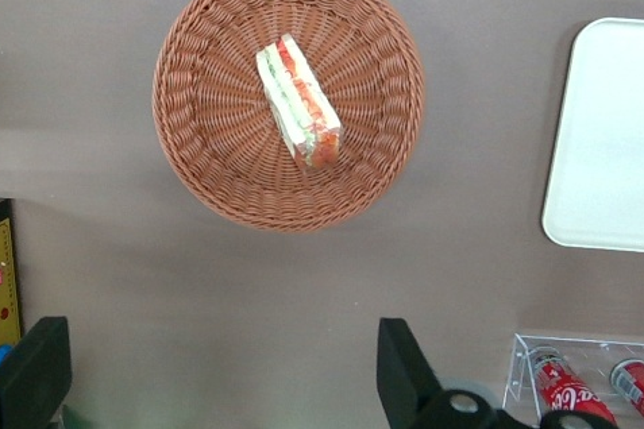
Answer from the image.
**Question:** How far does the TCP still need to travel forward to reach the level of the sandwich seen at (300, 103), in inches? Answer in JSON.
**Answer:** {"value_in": 14.1}

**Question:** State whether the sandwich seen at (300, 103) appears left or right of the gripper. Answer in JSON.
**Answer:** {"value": "right"}

